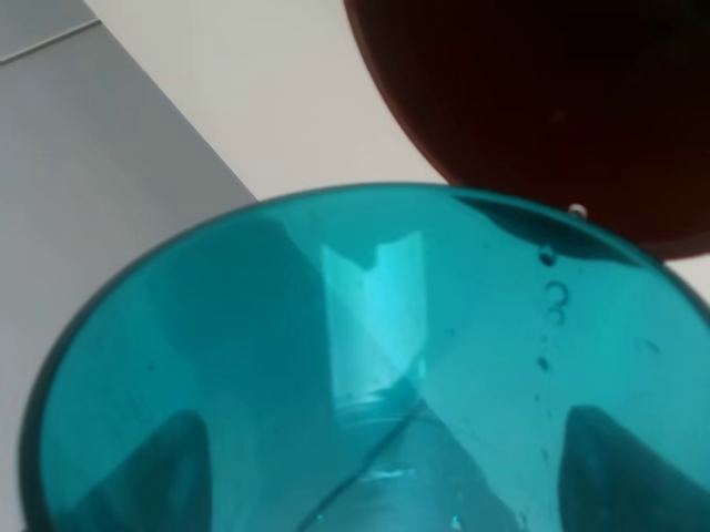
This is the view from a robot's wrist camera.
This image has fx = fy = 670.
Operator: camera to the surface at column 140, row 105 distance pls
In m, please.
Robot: Depth: 0.532 m.
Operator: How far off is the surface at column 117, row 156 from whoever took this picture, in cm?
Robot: I'd say 51.3 cm.
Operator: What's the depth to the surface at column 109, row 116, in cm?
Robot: That's 52.1 cm.
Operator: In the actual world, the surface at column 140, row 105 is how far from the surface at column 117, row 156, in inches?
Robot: Approximately 1.9 in.
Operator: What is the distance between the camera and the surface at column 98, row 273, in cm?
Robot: Maybe 48.1 cm.
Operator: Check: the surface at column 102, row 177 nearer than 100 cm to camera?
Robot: Yes.
